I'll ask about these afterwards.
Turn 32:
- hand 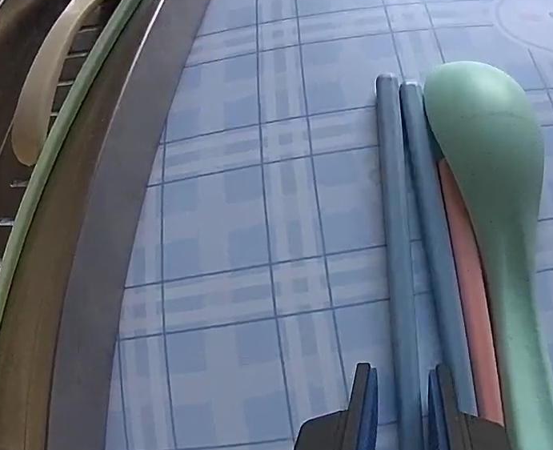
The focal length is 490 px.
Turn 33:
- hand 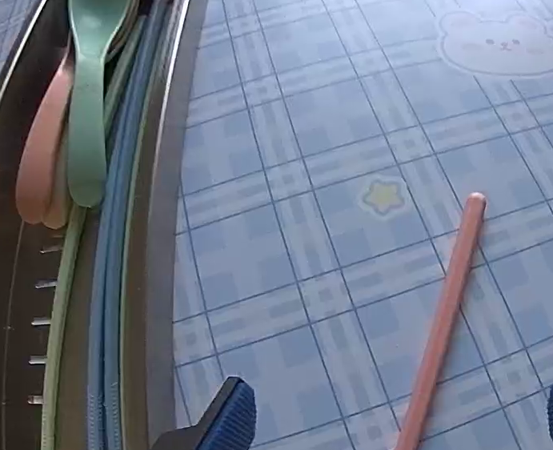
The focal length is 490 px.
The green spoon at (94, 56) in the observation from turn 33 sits 21.2 cm from the camera.
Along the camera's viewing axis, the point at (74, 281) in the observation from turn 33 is 19.2 cm out.
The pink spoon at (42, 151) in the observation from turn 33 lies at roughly 19.4 cm from the camera.
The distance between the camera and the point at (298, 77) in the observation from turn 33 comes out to 21.9 cm.
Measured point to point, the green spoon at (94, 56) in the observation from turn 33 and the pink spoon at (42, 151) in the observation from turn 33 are 5.2 cm apart.
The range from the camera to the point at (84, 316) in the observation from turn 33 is 18.4 cm.
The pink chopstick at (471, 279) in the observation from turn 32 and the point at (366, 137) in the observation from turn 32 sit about 5.9 cm from each other.
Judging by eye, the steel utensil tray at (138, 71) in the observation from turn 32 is 14.0 cm from the camera.
